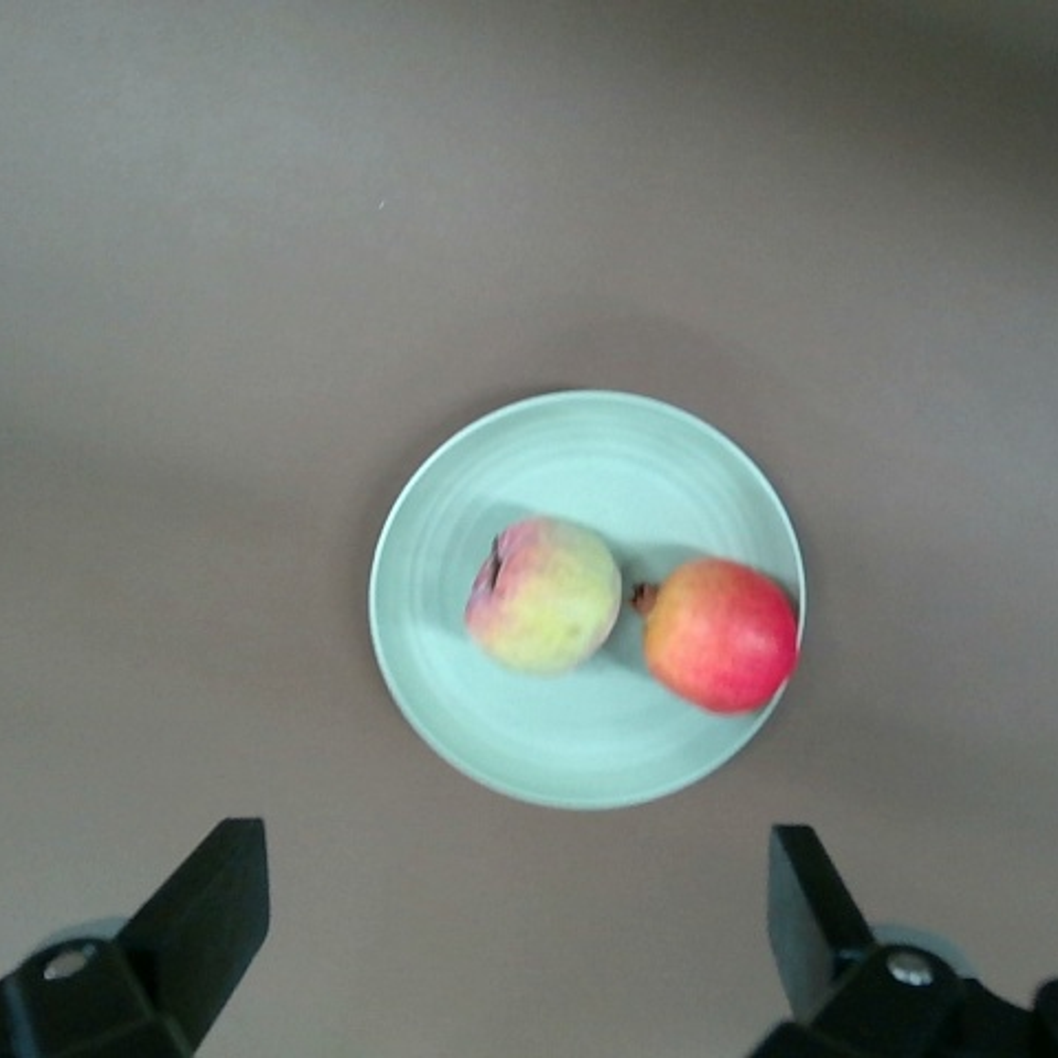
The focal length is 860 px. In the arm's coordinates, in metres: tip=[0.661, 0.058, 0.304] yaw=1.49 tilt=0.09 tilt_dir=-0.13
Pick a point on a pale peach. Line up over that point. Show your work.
Pale peach: pixel (545, 596)
Spot straight below the gripper: (556, 558)
Gap right in the image ≈ -0.005 m
Gap up in the image ≈ -0.016 m
Image right, in the arm's axes = (cos(yaw), sin(yaw)) = (cos(1.49), sin(1.49)) = (0.081, 0.997)
Image up, in the arm's axes = (-sin(yaw), cos(yaw)) = (-0.997, 0.081)
Move = gap right × image right + gap up × image up = -0.005 × (0.081, 0.997) + (-0.016) × (-0.997, 0.081) = (0.016, -0.006) m
New position = tip + move = (0.661, 0.058) + (0.016, -0.006) = (0.677, 0.052) m
Length of the move = √(0.016² + (-0.006)²) = 0.017 m
Lined up before moving (within 0.02 m)? 0.017 < 0.02, so yes
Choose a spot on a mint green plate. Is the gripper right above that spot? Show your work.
Mint green plate: pixel (578, 750)
Spot straight below the gripper: (556, 558)
Gap right in the image ≈ 0.009 m
Gap up in the image ≈ -0.123 m
Image right, in the arm's axes = (cos(yaw), sin(yaw)) = (cos(1.49), sin(1.49)) = (0.081, 0.997)
Image up, in the arm's axes = (-sin(yaw), cos(yaw)) = (-0.997, 0.081)
Move = gap right × image right + gap up × image up = 0.009 × (0.081, 0.997) + (-0.123) × (-0.997, 0.081) = (0.123, -0.001) m
New position = tip + move = (0.661, 0.058) + (0.123, -0.001) = (0.784, 0.057) m
Length of the move = √(0.123² + (-0.001)²) = 0.123 m
Lined up (within 0.02 m)? 0.123 ≥ 0.02, so no
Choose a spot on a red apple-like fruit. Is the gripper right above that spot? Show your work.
Red apple-like fruit: pixel (721, 631)
Spot straight below the gripper: (556, 558)
Gap right in the image ≈ 0.078 m
Gap up in the image ≈ -0.038 m
Image right, in the arm's axes = (cos(yaw), sin(yaw)) = (cos(1.49), sin(1.49)) = (0.081, 0.997)
Image up, in the arm's axes = (-sin(yaw), cos(yaw)) = (-0.997, 0.081)
Move = gap right × image right + gap up × image up = 0.078 × (0.081, 0.997) + (-0.038) × (-0.997, 0.081) = (0.044, 0.075) m
New position = tip + move = (0.661, 0.058) + (0.044, 0.075) = (0.705, 0.133) m
Length of the move = √(0.044² + 0.075²) = 0.087 m
Lined up (within 0.02 m)? 0.087 ≥ 0.02, so no
